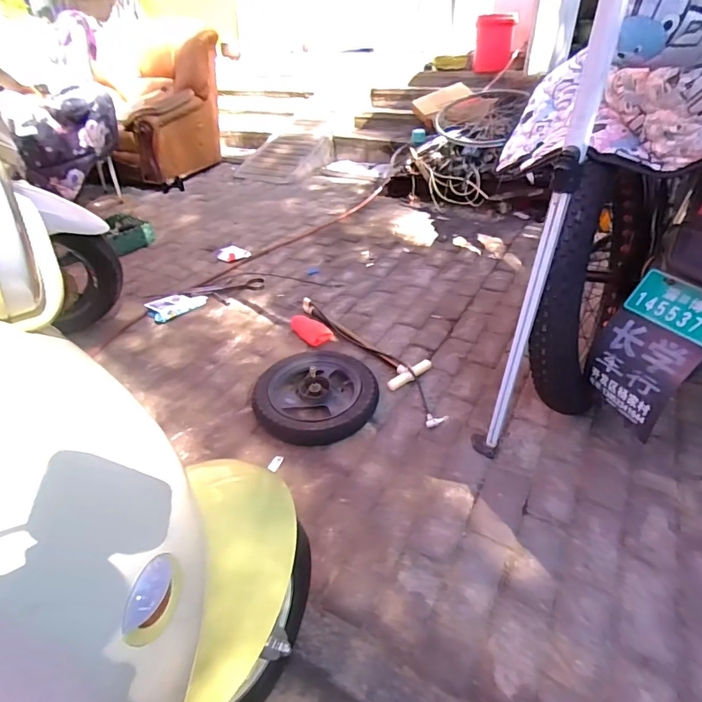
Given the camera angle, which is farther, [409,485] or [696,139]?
[409,485]

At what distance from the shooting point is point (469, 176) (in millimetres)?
2688

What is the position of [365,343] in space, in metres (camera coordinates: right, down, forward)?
(0.052, -0.029, 1.620)

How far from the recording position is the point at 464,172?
269.8 centimetres

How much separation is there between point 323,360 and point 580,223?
0.797 m

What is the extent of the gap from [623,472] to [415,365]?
2.066 feet

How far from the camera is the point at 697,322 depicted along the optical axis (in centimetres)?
85.9

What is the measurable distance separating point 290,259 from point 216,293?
1.468 ft

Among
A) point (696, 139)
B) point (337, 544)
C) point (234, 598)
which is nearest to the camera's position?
point (234, 598)

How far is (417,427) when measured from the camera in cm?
127.6

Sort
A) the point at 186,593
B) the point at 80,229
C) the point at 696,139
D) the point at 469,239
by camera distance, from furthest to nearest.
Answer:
1. the point at 469,239
2. the point at 80,229
3. the point at 696,139
4. the point at 186,593

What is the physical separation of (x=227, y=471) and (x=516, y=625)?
617mm

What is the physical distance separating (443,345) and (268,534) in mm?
1132

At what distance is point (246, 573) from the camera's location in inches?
21.04

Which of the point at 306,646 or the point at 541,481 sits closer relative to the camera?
the point at 306,646

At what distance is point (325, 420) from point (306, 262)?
1166mm

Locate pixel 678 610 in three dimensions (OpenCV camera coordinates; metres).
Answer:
(0.622, 0.493, 0.856)

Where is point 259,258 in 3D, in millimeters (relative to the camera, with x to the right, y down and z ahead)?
(-477, -480, 2352)

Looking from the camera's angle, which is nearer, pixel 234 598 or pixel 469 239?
pixel 234 598

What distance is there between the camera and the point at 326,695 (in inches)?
30.18

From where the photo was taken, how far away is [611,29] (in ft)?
1.978

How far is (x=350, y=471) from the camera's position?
45.44 inches

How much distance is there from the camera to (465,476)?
1132 mm
